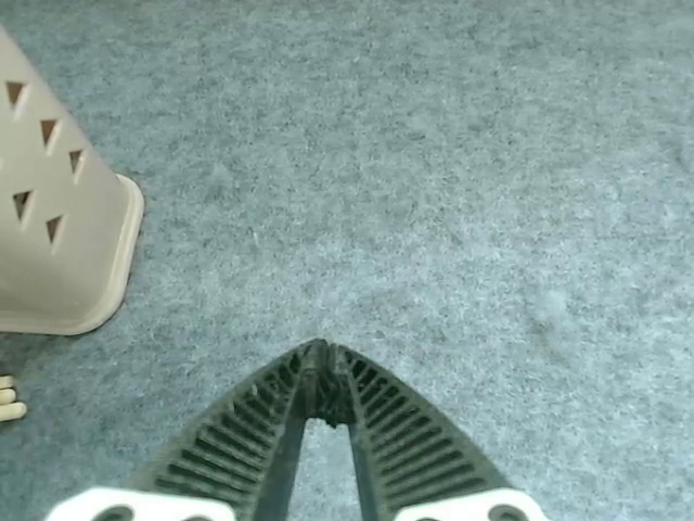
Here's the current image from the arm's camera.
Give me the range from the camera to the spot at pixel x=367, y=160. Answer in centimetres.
22.3

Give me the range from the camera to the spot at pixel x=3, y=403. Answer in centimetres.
17.7

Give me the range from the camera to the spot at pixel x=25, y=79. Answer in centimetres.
14.2

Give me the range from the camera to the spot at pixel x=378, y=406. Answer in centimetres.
10.3

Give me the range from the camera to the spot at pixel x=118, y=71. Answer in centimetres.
24.6

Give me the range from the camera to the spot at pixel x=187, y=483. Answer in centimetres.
8.0

